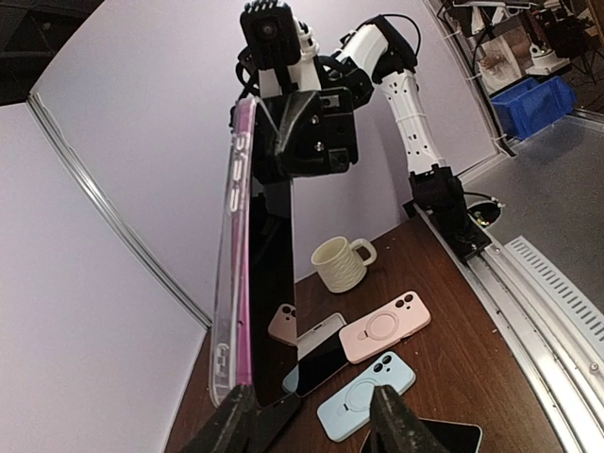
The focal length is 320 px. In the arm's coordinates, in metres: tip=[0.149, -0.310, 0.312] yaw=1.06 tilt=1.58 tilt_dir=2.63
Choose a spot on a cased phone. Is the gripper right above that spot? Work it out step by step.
Cased phone: at (281, 327)
Going straight down, the gripper lands: below the picture
Error right in the picture ≈ -0.024 m
Error up in the picture ≈ 0.060 m
Picture right, in the arm's axes = (cos(yaw), sin(yaw)) = (cos(1.06), sin(1.06)) = (0.489, 0.872)
Picture up, in the arm's axes = (-sin(yaw), cos(yaw)) = (-0.872, 0.489)
Move = error right × picture right + error up × picture up = -0.024 × (0.489, 0.872) + 0.060 × (-0.872, 0.489) = (-0.064, 0.008) m
New position = tip + move = (0.149, -0.310) + (-0.064, 0.008) = (0.085, -0.302) m
Distance to move = √((-0.064)² + 0.008²) = 0.064 m
Lined up (within 0.02 m)? 0.064 ≥ 0.02, so no
